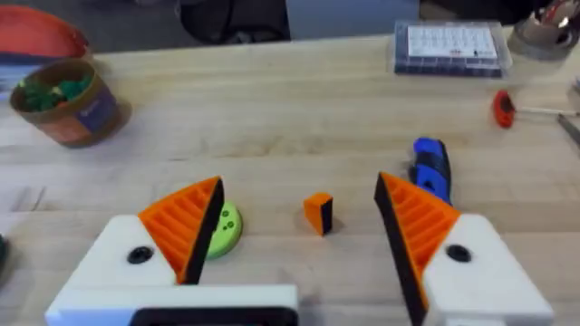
Between the point at x=311, y=106 and the blue screwdriver seen at x=431, y=167, which is at greater depth?
Answer:
the point at x=311, y=106
Tell me by how much the bucket seen at x=62, y=102 is farther from the camera than the point at x=560, y=282.
Answer:
approximately 169 millimeters
Is it the case that the point at x=235, y=97 is closer to the camera than the point at x=187, y=163?
Answer:
no
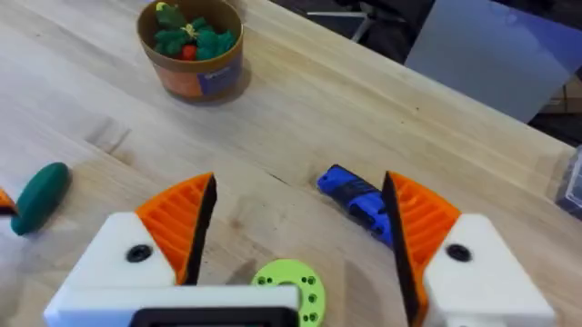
Between the vegetable seen at x=43, y=196 and the point at x=298, y=18, which is at greater depth?
Answer:
the point at x=298, y=18
Tell me by how much the point at x=473, y=160 is farther from the camera than the screwdriver seen at x=356, y=200.
Answer:
approximately 97 millimeters
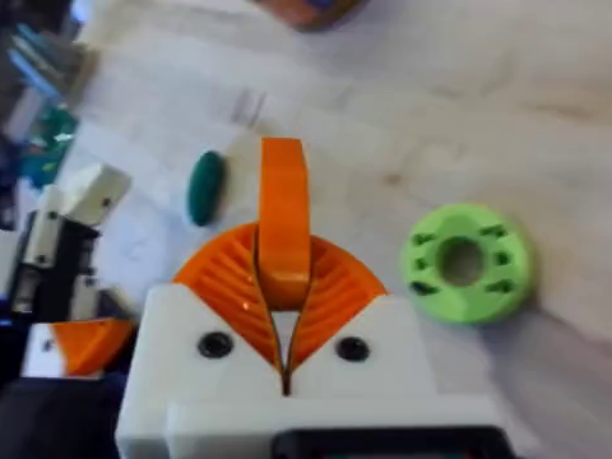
Between the dark teal vegetable seen at x=204, y=188 and the point at x=538, y=430, which is at greater depth?
Answer:
the dark teal vegetable seen at x=204, y=188
